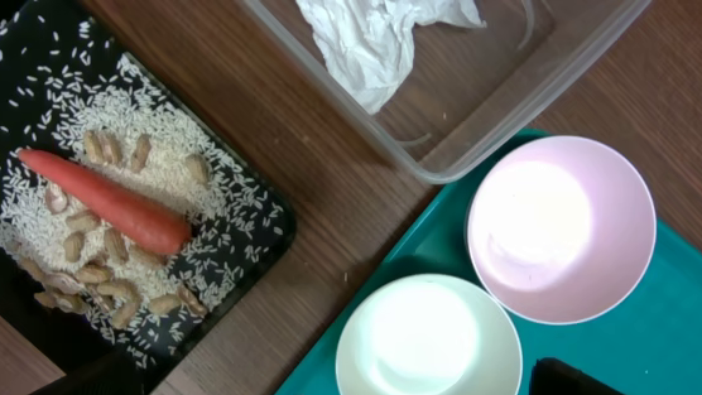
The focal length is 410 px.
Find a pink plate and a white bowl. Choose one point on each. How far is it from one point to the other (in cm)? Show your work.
Pink plate: pixel (563, 222), depth ≈ 29.3 cm
White bowl: pixel (428, 365), depth ≈ 29.9 cm
Offset in the image plane ≈ 14.2 cm
Depth offset = 29.9 - 29.3 = 0.6 cm
Total distance = sqrt(offset in the image plane^2 + depth offset^2) = sqrt(14.2^2 + 0.6^2) = 14.2 cm
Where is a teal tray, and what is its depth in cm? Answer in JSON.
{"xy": [658, 347], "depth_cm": 30.7}
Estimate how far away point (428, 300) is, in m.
0.29
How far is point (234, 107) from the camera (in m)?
0.30
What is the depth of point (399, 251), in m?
0.30
